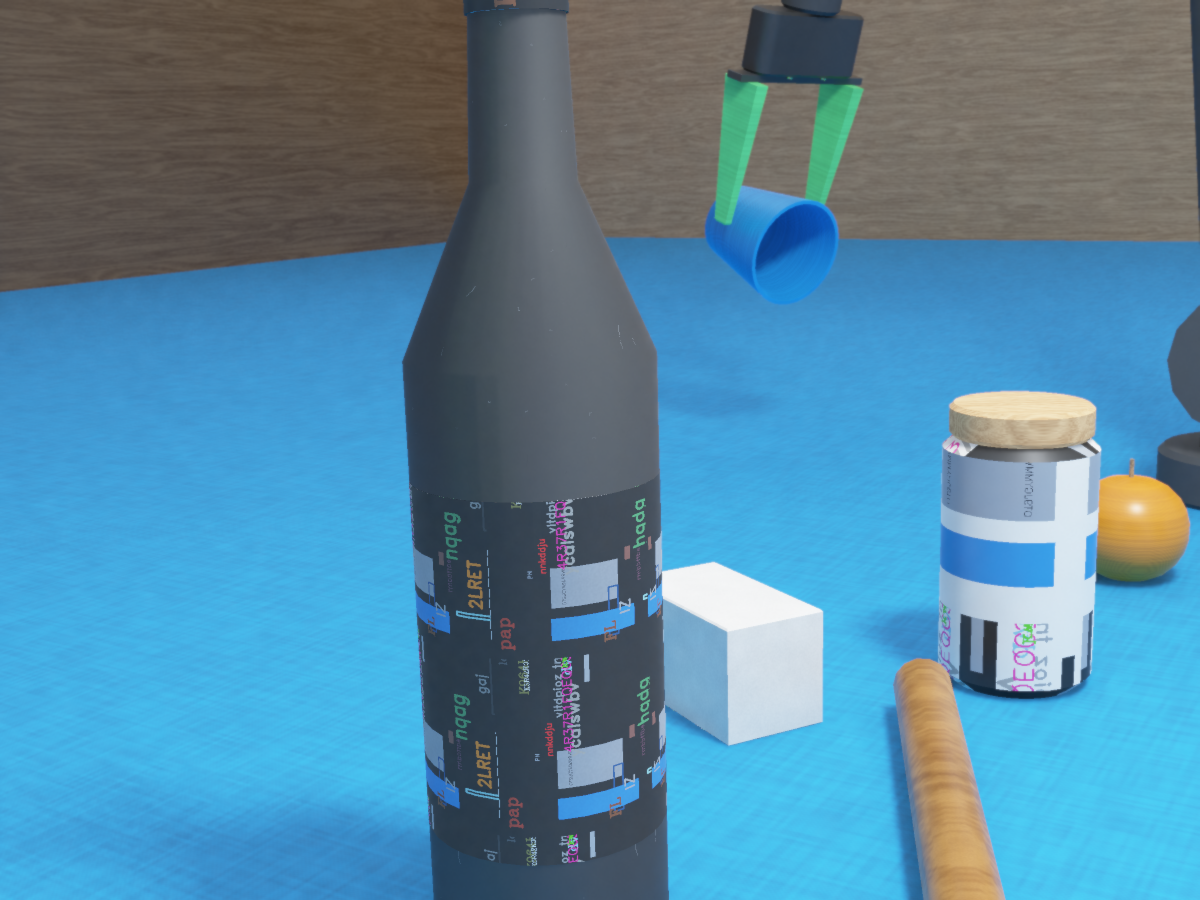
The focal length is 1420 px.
Operator: Depth check: which is nearer the camera, the cup at (782, 247) or the jar at (1018, 543)?
Robot: The jar
Operator: Camera-wise, the point at (46, 200) or the box at (740, 654), which is closer?
Robot: The box at (740, 654)
Operator: How far away from the viewer does the point at (906, 657) sit?
Robot: 69.2 centimeters
Operator: Estimate how far the box at (740, 654) lies from the jar at (1018, 543) in the physical scene.
Robot: 13.3 centimeters
Operator: The point at (1026, 662) and the point at (282, 199): which of them is farther from the lens?
Robot: The point at (282, 199)
Operator: How far are the point at (1026, 662) and the point at (1006, 435) from each other?
Robot: 10.2 centimeters
